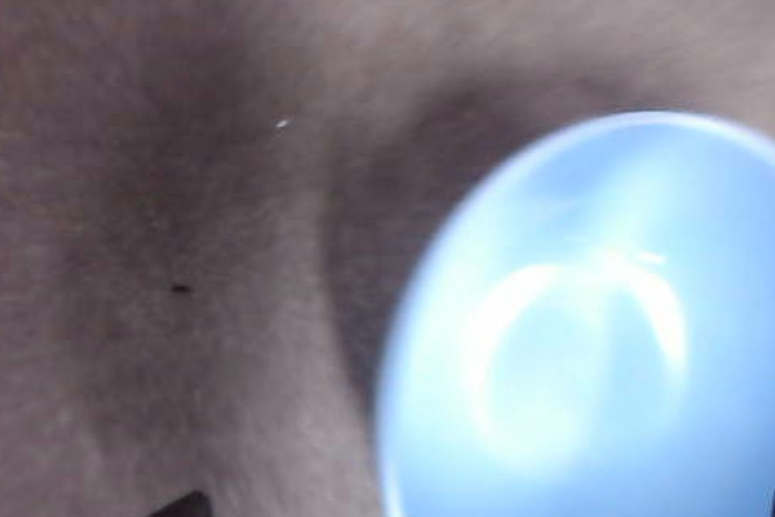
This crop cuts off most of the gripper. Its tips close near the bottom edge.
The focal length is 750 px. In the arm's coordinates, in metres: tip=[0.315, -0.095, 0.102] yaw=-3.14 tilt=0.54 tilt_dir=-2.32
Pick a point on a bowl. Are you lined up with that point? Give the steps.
Bowl: at (640, 412)
Where the gripper would land: (383, 448)
Error right in the picture ≈ 0.078 m
Error up in the picture ≈ 0.006 m
Picture right, in the arm's axes = (cos(yaw), sin(yaw)) = (cos(-3.14), sin(-3.14)) = (-1.000, -0.002)
Picture up, in the arm's axes = (-sin(yaw), cos(yaw)) = (0.002, -1.000)
Move = error right × picture right + error up × picture up = 0.078 × (-1.000, -0.002) + 0.006 × (0.002, -1.000) = (-0.078, -0.006) m
New position = tip + move = (0.315, -0.095) + (-0.078, -0.006) = (0.237, -0.101) m
Length of the move = √((-0.078)² + (-0.006)²) = 0.078 m
Lined up (within 0.02 m)? 0.078 ≥ 0.02, so no
